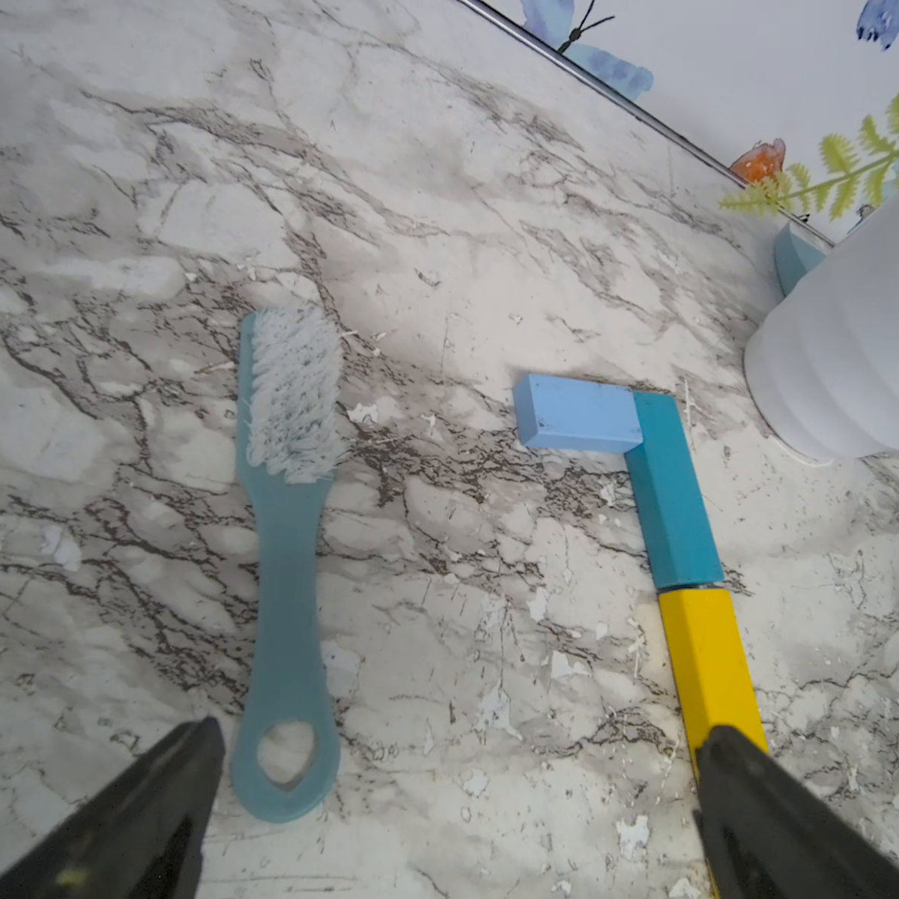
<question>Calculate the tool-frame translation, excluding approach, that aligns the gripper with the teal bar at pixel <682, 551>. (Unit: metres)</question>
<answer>Right 0.104 m, down 0.050 m</answer>
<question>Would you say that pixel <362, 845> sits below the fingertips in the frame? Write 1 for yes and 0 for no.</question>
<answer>1</answer>
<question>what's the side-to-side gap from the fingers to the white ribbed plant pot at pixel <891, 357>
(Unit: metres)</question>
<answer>Right 0.209 m</answer>
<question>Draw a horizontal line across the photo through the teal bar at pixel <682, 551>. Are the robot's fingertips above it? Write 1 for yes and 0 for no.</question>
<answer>0</answer>
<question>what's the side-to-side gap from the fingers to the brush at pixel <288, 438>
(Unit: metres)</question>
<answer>Left 0.057 m</answer>
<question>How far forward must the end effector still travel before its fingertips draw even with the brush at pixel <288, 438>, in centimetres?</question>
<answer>9.8 cm</answer>
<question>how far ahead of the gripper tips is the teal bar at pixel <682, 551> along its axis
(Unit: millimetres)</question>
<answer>124 mm</answer>
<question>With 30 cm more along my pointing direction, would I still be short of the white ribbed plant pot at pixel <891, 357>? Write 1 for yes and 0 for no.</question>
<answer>0</answer>
